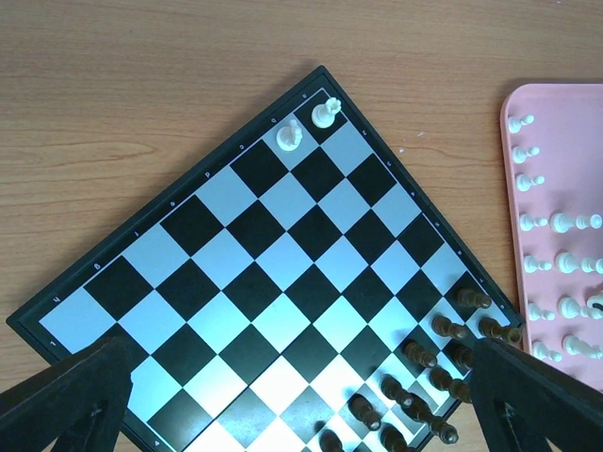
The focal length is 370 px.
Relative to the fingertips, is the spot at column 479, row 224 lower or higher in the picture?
higher
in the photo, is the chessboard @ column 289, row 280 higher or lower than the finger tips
higher
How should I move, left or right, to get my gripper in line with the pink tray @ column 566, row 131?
right
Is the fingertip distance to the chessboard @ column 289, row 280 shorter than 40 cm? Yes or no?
yes
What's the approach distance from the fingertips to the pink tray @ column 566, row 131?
29.4 cm
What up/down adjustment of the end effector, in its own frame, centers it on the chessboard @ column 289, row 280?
down: 7.8 cm
